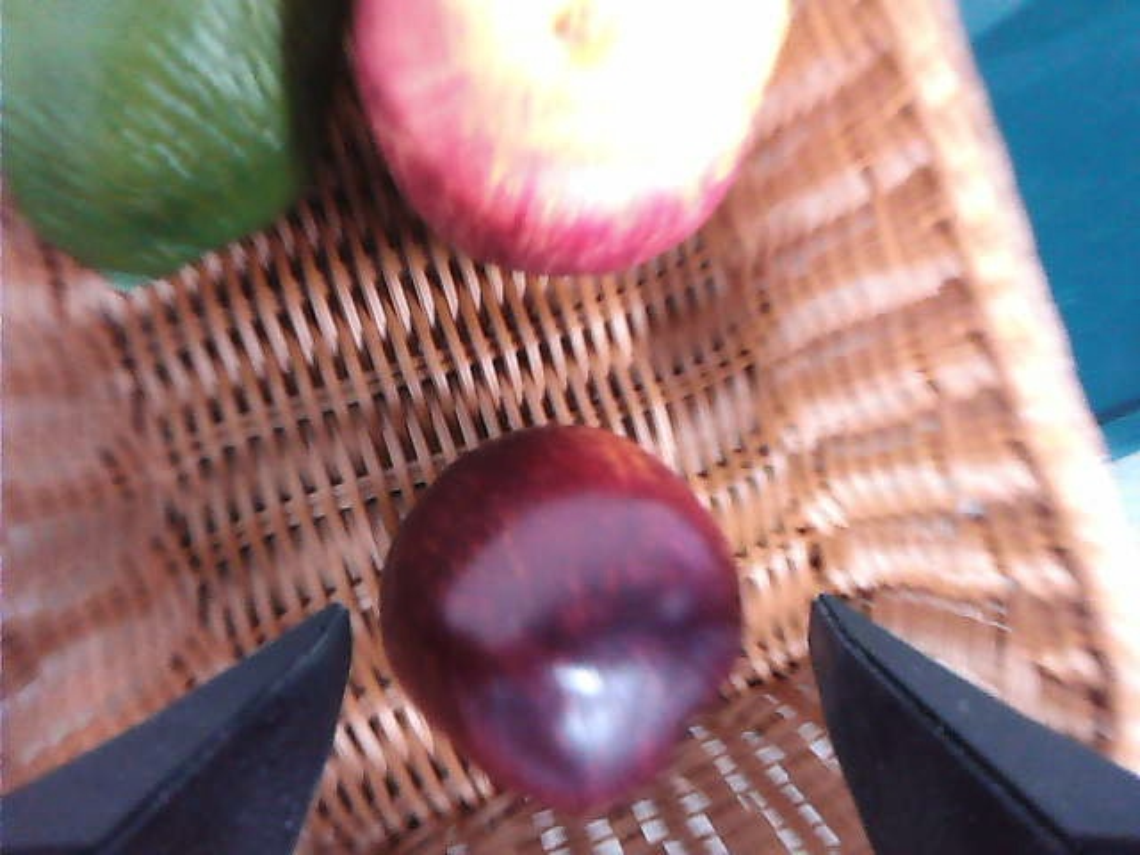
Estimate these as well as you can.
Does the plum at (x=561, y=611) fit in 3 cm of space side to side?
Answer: nope
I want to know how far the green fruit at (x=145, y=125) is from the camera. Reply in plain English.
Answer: Around 13 cm.
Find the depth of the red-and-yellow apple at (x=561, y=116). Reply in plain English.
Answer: Depth: 12 cm.
